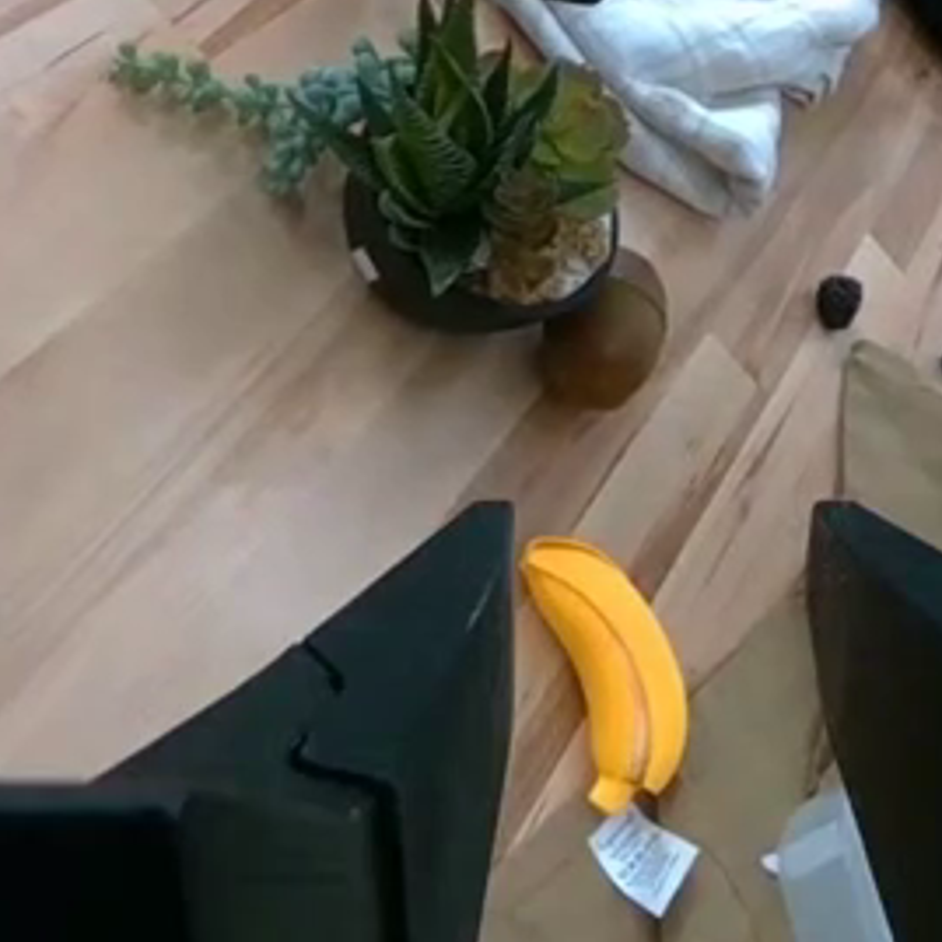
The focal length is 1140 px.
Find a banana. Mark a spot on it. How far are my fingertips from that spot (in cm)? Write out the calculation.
Where the fingertips would meet: pixel (683, 562), depth ≈ 11.0 cm
Banana: pixel (590, 604), depth ≈ 40.5 cm
Ahead = object depth - fingertip depth = 40.5 - 11.0 = 29.5 cm
Right of the fingertips ≈ -0.6 cm
Down from the fingertips ≈ 6.7 cm
Total distance = sqrt(ahead^2 + right^2 + down^2) = sqrt(29.5^2 + (-0.6)^2 + 6.7^2) = 30.3 cm
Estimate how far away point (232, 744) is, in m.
0.061
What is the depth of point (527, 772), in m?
0.395
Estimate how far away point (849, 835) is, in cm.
45.2
